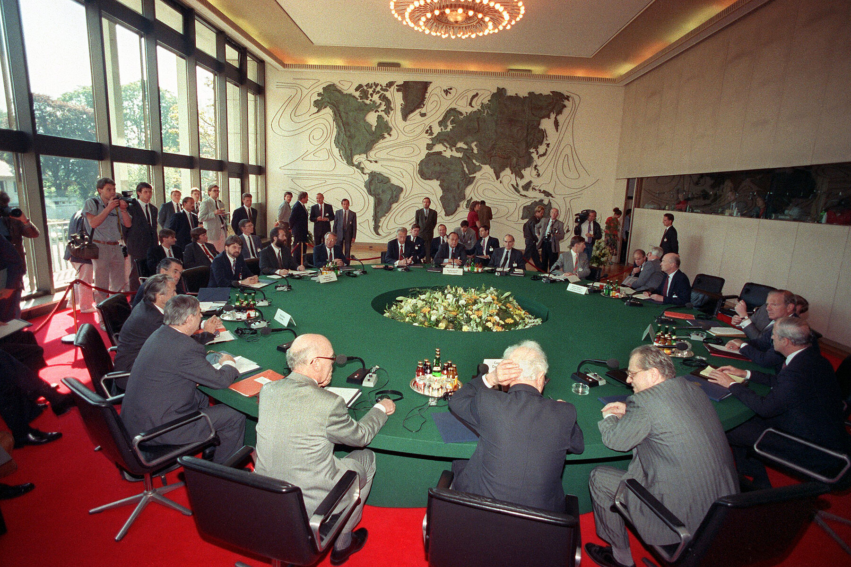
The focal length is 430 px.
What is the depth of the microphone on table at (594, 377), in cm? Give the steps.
Edges: (571, 377), (618, 366)
Actual size ≈ 34.6 cm
Apparent size = √((618 - 571)² + (377 - 366)²) = 48 px
Distance from the camera = focal length × actual size / apparent size = 430 × 34.6 / 48 = 310.0 cm
